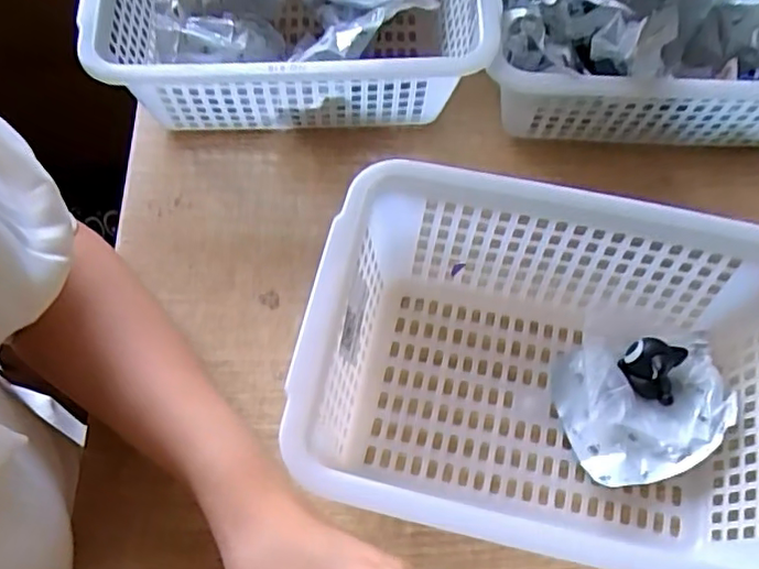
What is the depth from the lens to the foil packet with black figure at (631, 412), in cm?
37.9
